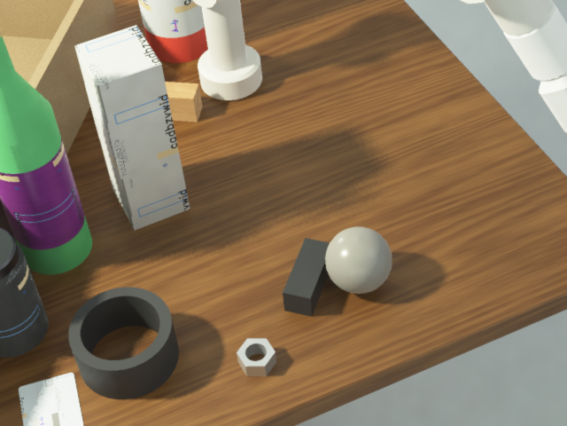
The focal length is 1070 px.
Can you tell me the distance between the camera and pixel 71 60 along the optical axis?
1239 mm

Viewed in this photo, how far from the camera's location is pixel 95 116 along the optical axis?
1113 millimetres

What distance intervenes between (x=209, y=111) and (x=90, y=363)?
0.408 metres

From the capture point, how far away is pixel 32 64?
1.370 m

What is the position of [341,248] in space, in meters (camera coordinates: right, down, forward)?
(0.057, 0.034, 1.043)

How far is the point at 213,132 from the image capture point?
1.262 metres

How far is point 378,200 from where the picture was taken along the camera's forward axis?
1.168 metres

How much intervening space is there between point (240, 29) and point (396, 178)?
0.257 metres

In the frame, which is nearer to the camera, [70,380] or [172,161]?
[70,380]

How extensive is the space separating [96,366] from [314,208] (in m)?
0.312

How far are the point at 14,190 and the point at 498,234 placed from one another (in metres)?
0.495

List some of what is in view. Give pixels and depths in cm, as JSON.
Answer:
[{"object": "block", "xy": [184, 101], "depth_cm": 125.6}]

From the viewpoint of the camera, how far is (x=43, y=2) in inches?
53.52

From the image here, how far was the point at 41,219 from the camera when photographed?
3.501 ft

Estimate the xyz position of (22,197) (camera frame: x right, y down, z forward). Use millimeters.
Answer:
(-254, -15, 1043)

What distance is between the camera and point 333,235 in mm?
1137

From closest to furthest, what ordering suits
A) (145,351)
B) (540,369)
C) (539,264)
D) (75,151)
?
1. (145,351)
2. (539,264)
3. (75,151)
4. (540,369)

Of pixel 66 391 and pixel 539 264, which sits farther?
pixel 539 264
